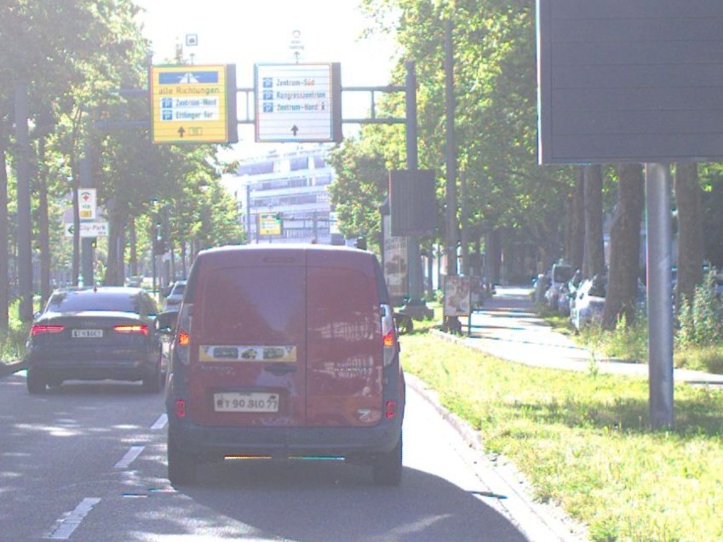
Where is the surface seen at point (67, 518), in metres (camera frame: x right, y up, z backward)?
(-1.89, -1.58, -18.71)

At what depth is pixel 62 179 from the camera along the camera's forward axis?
68793mm

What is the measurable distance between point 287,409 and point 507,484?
2346mm

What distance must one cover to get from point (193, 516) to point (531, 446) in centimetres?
602

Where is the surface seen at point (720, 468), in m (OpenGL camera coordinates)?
(2.55, -1.40, -20.75)

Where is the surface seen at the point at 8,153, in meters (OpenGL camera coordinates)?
(-7.16, 2.37, -59.18)

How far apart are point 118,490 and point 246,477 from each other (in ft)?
5.07

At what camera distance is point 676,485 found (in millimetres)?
19426

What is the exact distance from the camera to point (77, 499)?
66.3ft

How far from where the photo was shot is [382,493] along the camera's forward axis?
68.1ft

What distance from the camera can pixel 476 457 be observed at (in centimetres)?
2506

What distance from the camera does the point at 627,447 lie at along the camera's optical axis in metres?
23.7

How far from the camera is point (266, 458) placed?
2088 cm

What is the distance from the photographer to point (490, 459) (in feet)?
81.3

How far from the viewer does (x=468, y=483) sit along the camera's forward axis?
22.1m

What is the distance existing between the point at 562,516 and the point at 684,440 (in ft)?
17.7
